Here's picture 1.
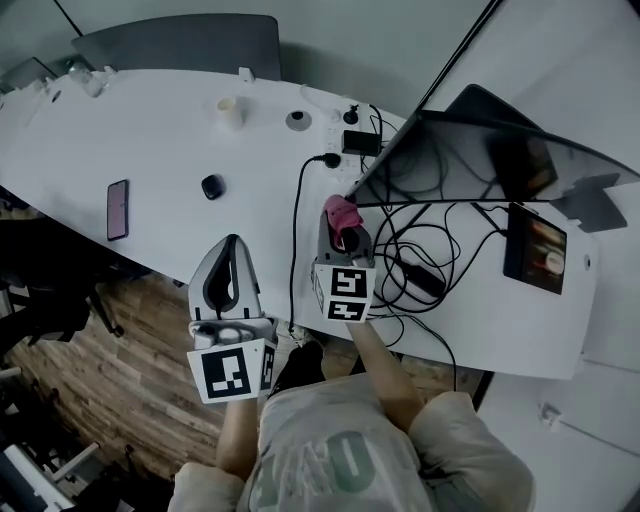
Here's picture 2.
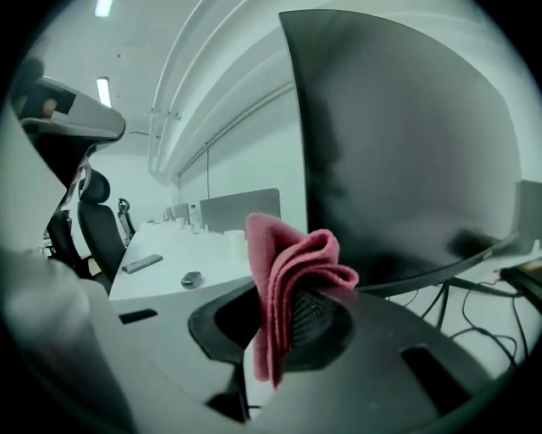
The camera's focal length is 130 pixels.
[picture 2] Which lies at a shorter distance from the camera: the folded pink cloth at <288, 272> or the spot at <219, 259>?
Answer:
the folded pink cloth at <288, 272>
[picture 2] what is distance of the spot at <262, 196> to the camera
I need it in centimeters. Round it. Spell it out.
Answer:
fifty-eight centimetres
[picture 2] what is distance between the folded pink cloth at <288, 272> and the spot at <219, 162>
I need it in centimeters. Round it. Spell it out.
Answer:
one hundred fifty centimetres
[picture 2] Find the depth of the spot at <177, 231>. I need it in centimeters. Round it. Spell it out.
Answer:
one hundred three centimetres
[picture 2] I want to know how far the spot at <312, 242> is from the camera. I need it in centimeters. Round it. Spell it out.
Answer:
nine centimetres
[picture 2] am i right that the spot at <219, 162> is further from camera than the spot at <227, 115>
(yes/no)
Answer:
yes
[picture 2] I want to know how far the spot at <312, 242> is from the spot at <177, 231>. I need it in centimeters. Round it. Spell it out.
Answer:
one hundred thirty-three centimetres
